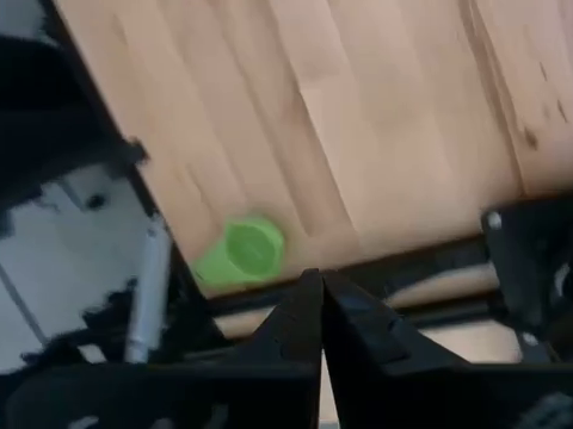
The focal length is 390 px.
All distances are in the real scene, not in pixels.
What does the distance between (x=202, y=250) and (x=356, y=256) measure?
6.60 inches

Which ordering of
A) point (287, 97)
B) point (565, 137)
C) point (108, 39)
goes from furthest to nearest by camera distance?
point (108, 39)
point (287, 97)
point (565, 137)

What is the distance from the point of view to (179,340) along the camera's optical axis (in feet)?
1.253

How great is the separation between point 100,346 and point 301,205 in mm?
341

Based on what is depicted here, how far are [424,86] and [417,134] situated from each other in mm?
36

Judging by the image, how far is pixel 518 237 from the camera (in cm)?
28.4

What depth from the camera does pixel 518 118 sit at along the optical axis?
28.2 cm

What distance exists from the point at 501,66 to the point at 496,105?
27 millimetres

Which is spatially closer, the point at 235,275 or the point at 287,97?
the point at 287,97

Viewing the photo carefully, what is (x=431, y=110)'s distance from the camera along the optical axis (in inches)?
11.79

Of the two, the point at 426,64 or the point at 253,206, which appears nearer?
the point at 426,64

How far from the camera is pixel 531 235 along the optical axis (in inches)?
11.03

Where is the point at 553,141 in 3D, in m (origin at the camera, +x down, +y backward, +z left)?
(-0.053, -0.279, -0.194)

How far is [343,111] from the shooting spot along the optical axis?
1.055 feet

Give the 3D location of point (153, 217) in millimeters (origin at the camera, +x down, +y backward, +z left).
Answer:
(3, -424, 146)

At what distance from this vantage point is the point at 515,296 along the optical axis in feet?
0.970

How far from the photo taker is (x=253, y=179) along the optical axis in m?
0.371

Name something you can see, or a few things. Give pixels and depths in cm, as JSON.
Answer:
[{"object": "green cup", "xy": [244, 252], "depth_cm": 36.9}]
